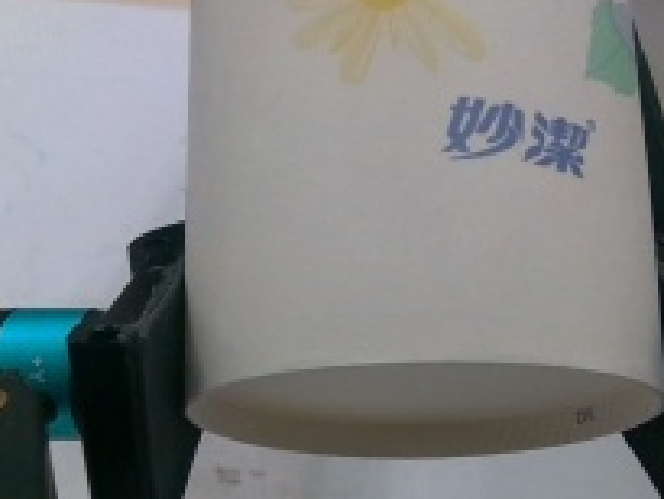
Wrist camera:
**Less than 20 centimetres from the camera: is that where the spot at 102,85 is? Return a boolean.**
false

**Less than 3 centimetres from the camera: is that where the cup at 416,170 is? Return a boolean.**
false

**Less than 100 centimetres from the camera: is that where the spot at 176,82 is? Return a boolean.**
true

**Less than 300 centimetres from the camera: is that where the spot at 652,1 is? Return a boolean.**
true

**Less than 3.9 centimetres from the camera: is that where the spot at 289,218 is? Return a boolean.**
false

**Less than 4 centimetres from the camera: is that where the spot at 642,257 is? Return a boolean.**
false

